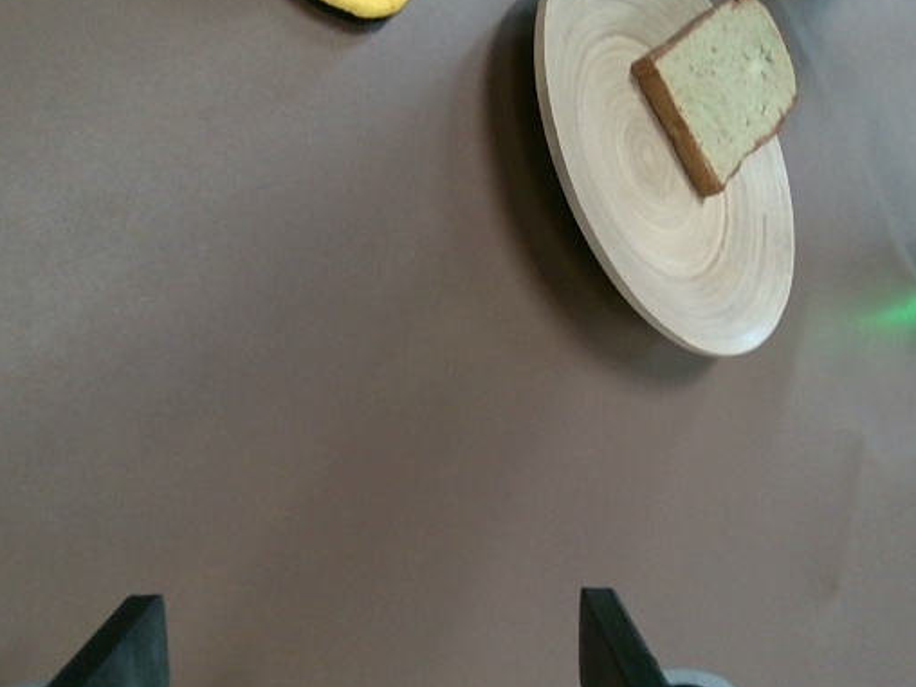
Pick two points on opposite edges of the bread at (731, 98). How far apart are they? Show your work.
Physical size ≈ 10.9 cm
Endpoints: (690, 24), (758, 147)
Size in the image = sqrt((758 - 690)^2 + (147 - 24)^2) = 141 px
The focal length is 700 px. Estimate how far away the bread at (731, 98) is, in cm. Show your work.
Depth = focal length * physical size / size in the image = 700 * 10.9 / 141 = 54.1 cm
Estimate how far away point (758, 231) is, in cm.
55.8
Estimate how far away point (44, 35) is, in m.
0.27
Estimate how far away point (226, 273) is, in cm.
29.6
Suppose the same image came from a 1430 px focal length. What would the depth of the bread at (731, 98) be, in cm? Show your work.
Depth = focal length * physical size / size in the image = 1430 * 10.9 / 141 = 110.5 cm
